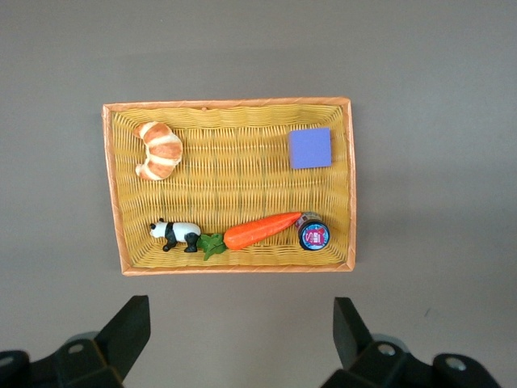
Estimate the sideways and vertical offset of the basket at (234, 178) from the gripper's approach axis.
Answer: left: 3.8 centimetres and up: 6.1 centimetres
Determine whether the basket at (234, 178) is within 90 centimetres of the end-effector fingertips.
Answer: yes
